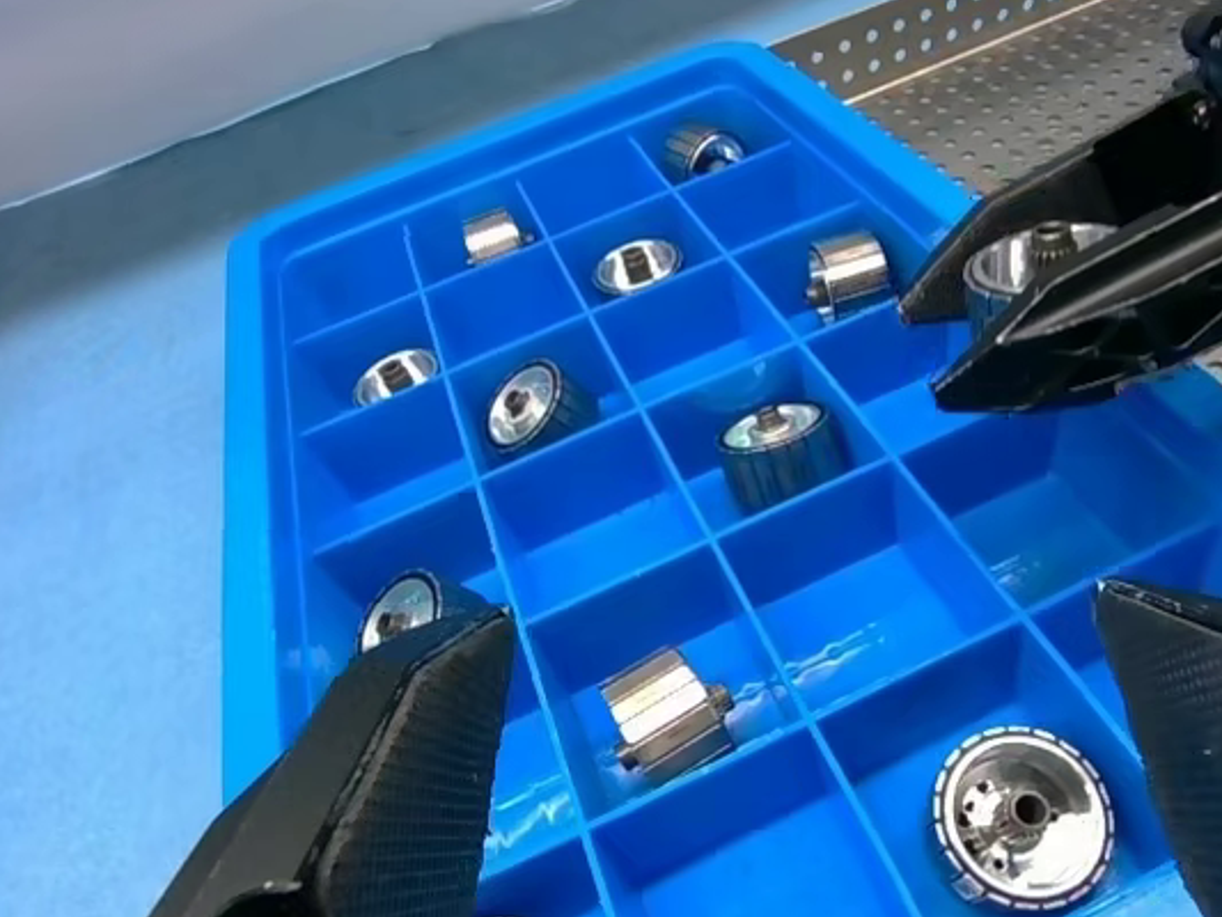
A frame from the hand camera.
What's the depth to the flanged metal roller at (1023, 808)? Looks like 18.9cm.
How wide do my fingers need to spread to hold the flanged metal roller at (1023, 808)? Looks like 3.6cm.
